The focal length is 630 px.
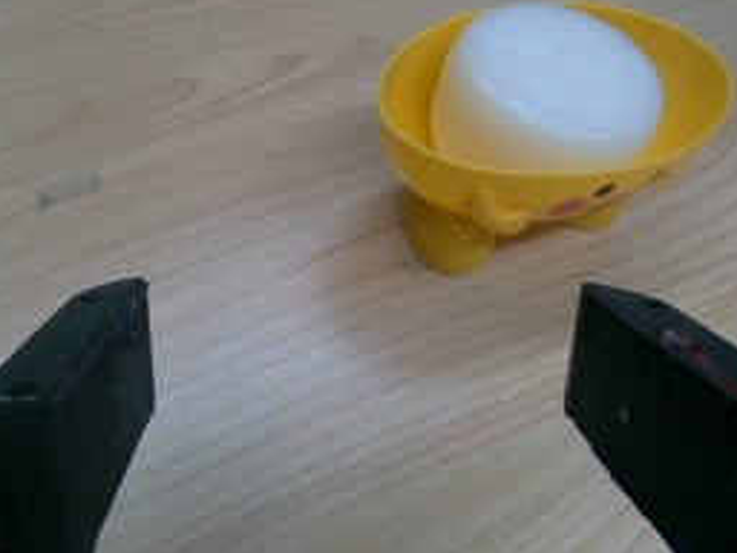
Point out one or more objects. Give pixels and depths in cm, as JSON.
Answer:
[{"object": "white round block", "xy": [551, 82], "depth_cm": 18.3}, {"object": "yellow bowl", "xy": [462, 174], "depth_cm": 17.3}]

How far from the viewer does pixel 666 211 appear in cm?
26.1

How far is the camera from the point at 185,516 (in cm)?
15.7

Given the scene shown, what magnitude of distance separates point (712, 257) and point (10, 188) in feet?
0.843

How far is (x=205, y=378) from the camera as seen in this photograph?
17.9 centimetres

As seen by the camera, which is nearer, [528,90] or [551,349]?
[528,90]

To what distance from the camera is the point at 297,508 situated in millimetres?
165

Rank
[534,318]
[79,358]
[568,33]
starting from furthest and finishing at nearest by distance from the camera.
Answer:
[534,318], [568,33], [79,358]

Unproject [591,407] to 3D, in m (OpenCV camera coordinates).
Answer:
(0.033, 0.020, 0.097)

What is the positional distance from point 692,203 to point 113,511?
0.243 metres

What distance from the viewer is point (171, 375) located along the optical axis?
177mm

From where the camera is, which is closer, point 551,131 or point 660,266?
point 551,131

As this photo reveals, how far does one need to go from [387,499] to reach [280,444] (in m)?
0.033

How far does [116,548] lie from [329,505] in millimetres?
56

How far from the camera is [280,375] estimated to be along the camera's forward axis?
186 mm

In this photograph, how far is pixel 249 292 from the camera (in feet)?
0.653

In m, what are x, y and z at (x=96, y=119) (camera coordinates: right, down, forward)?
(-0.102, -0.059, 0.225)

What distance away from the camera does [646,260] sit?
0.799 ft
